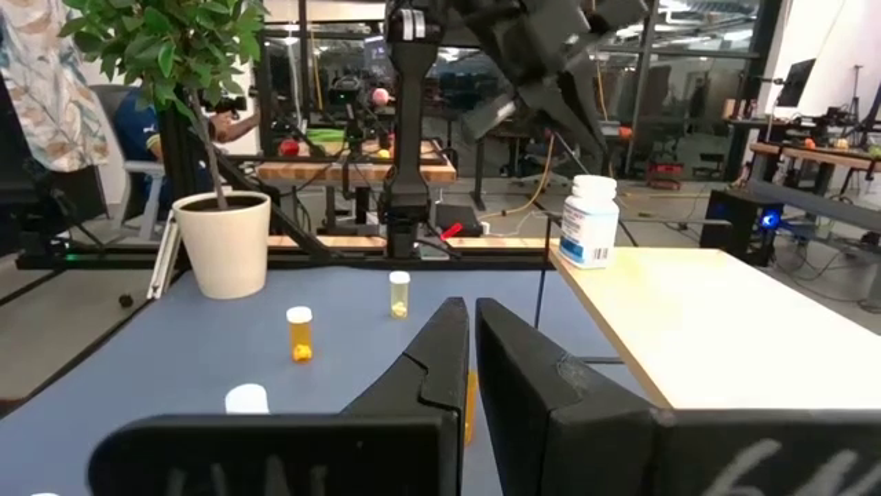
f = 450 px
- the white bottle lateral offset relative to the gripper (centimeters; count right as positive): +13.0
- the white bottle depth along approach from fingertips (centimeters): 29.9
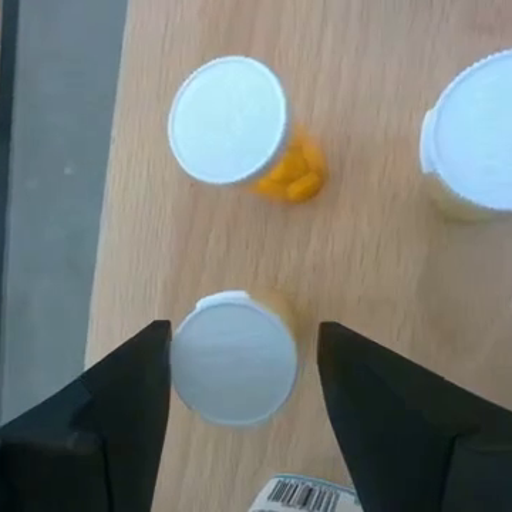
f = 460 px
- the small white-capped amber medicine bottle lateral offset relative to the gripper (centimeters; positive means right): -0.4
